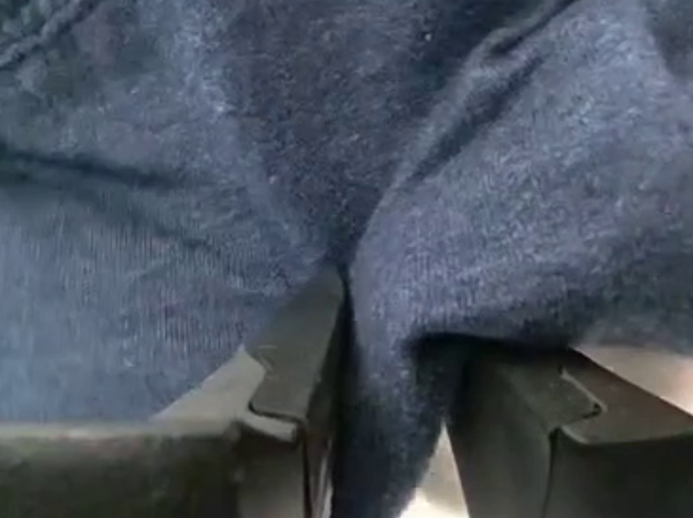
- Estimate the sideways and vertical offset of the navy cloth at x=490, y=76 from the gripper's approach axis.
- Right: 1.9 cm, up: 3.7 cm
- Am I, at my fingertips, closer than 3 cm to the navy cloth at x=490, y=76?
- Nope
